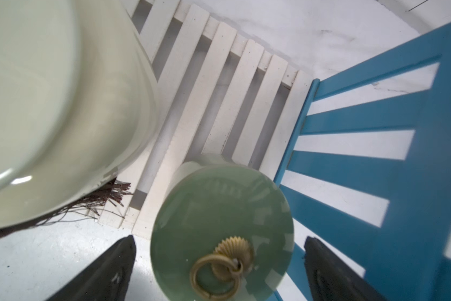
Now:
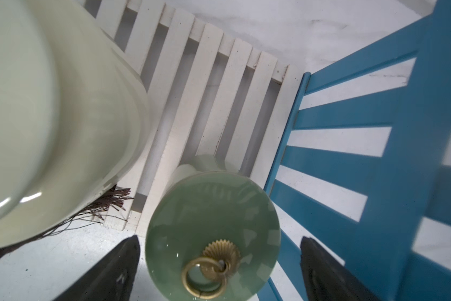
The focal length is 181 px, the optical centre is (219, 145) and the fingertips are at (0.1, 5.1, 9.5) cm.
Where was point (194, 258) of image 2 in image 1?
[206, 255]
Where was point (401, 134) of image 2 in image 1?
[426, 137]
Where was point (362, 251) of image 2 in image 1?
[385, 257]
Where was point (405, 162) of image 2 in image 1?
[433, 164]
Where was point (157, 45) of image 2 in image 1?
[169, 40]
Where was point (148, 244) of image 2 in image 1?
[154, 239]
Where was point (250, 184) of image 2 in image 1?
[264, 180]
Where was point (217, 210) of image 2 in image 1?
[229, 205]
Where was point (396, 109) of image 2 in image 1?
[419, 112]
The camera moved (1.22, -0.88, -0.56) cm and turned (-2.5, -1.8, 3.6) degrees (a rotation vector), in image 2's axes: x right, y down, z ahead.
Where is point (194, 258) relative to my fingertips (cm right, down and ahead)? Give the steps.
In image 1: (206, 255)
Lens distortion: small
Without the rotation = (206, 255) rotated by (2.5, 1.8, -3.6) degrees = (218, 245)
Parallax in x = 218 - 194 = 24 px
Pixels from centre = 218 - 219 = -1 px
Depth = (focal length * move right - pixels from centre * move ahead) / parallax = (181 * 1.22 - (-1) * (-0.56)) / 24 = (220.82 - 0.56) / 24 = 220.26 / 24 = 9.2 cm
Right of the camera ≈ -1.3 cm
Down from the camera ≈ 5.3 cm
Offset = (right, down, depth) - fingertips = (-1.3, 5.3, 9.2) - (0.1, 5.1, 9.5) = (-1.4, 0.2, -0.3) cm
Is that point where the fingertips would close? yes
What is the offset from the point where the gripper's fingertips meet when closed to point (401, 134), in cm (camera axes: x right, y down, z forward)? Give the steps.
In image 1: (426, 137)
Lens distortion: small
Without the rotation = (426, 137) rotated by (2.5, 1.8, -3.6) degrees = (439, 115)
Parallax in x = 439 - 401 = 38 px
Pixels from centre = 439 - 219 = 220 px
Depth = (focal length * move right - pixels from centre * move ahead) / parallax = (181 * 1.22 - 220 * (-0.56)) / 38 = (220.82 - (-123.2)) / 38 = 344.02 / 38 = 9.1 cm
Right of the camera = (x - centre x) * depth / focal length = (401 - 219) * 9.1 / 181 = 9.2 cm
Down from the camera = (y - centre y) * depth / focal length = (134 - 145) * 9.1 / 181 = -0.6 cm
Offset = (right, down, depth) - fingertips = (9.2, -0.6, 9.1) - (0.1, 5.1, 9.5) = (9.1, -5.7, -0.4) cm
Is that point where the fingertips would close? no
